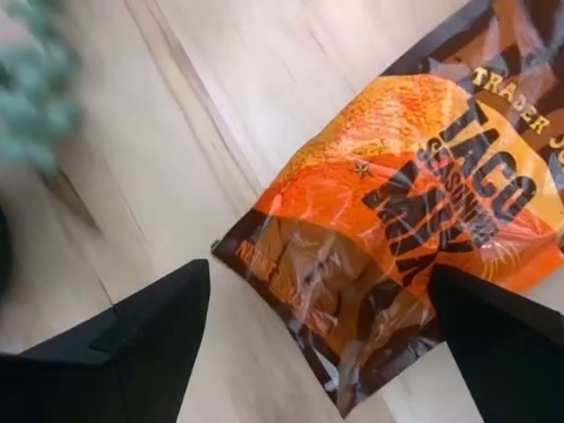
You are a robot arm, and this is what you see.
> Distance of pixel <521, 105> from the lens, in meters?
0.11
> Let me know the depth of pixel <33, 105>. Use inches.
5
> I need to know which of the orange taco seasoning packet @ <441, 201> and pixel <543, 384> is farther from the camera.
orange taco seasoning packet @ <441, 201>
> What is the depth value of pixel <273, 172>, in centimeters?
13
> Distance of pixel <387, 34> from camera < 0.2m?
Yep.
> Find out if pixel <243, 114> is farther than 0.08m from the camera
Yep.
